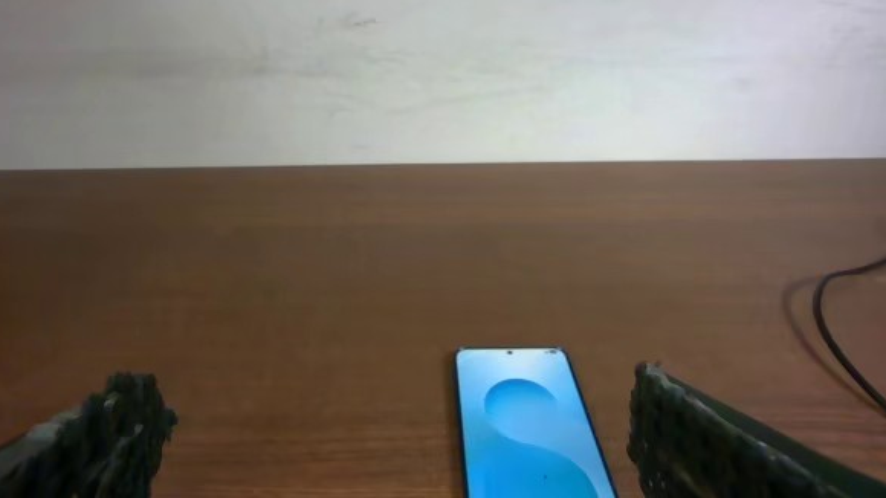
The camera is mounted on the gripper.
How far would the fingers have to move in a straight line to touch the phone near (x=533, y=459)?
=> 0.204 m.
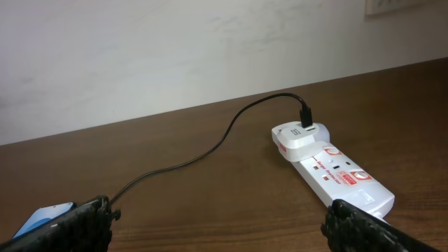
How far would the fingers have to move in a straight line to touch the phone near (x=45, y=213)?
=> 0.411 m.
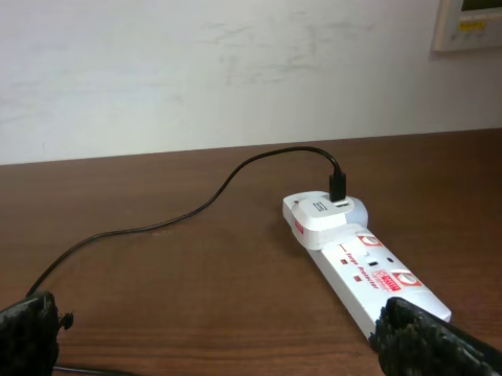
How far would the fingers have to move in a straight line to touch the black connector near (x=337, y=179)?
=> 0.260 m.
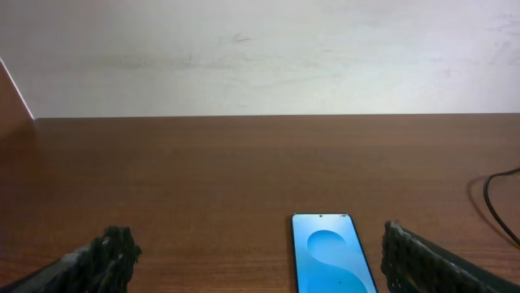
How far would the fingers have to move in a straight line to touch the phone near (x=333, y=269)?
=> 0.206 m.
